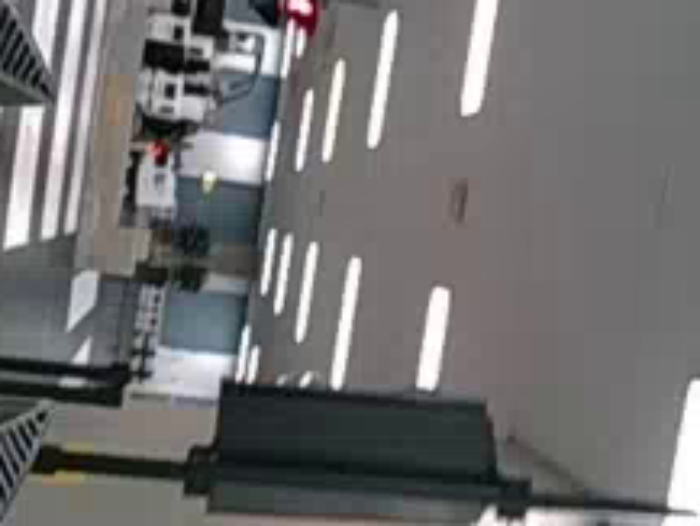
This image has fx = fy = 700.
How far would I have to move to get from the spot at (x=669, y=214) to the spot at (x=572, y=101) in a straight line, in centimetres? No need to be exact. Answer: About 93 cm apart.
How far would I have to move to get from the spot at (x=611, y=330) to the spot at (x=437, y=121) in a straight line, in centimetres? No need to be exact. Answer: About 258 cm apart.
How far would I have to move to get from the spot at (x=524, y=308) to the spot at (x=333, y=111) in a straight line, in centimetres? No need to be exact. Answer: About 568 cm apart.
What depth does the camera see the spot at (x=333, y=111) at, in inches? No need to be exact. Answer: Roughly 340 in.
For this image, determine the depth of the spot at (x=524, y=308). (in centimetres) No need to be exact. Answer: I'd estimate 348 cm.
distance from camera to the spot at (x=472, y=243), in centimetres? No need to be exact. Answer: Around 417 cm.
